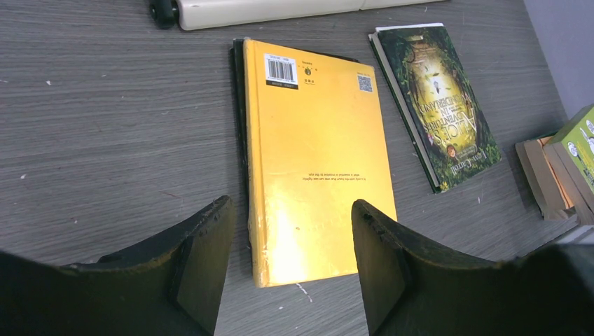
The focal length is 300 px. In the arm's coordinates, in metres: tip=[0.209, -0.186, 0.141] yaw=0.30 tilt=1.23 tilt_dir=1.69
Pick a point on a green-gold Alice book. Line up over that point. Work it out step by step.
Green-gold Alice book: at (454, 143)
Spot straight below the gripper: (227, 231)
Error right in the image ≈ 0.286 m
Error up in the image ≈ 0.124 m
Image right, in the arm's axes = (cos(yaw), sin(yaw)) = (cos(0.30), sin(0.30)) = (0.955, 0.296)
Image up, in the arm's axes = (-sin(yaw), cos(yaw)) = (-0.296, 0.955)
Move = error right × image right + error up × image up = 0.286 × (0.955, 0.296) + 0.124 × (-0.296, 0.955) = (0.236, 0.203) m
New position = tip + move = (0.209, -0.186) + (0.236, 0.203) = (0.445, 0.017) m
Distance to move = √(0.236² + 0.203²) = 0.311 m
Lined up already (within 0.02 m)? 0.311 ≥ 0.02, so no
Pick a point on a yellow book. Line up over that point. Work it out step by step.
Yellow book: at (318, 164)
Spot straight below the gripper: (227, 231)
Error right in the image ≈ 0.070 m
Error up in the image ≈ 0.059 m
Image right, in the arm's axes = (cos(yaw), sin(yaw)) = (cos(0.30), sin(0.30)) = (0.955, 0.296)
Image up, in the arm's axes = (-sin(yaw), cos(yaw)) = (-0.296, 0.955)
Move = error right × image right + error up × image up = 0.070 × (0.955, 0.296) + 0.059 × (-0.296, 0.955) = (0.049, 0.077) m
New position = tip + move = (0.209, -0.186) + (0.049, 0.077) = (0.258, -0.109) m
Distance to move = √(0.049² + 0.077²) = 0.091 m
Lined up already (within 0.02 m)? 0.091 ≥ 0.02, so no
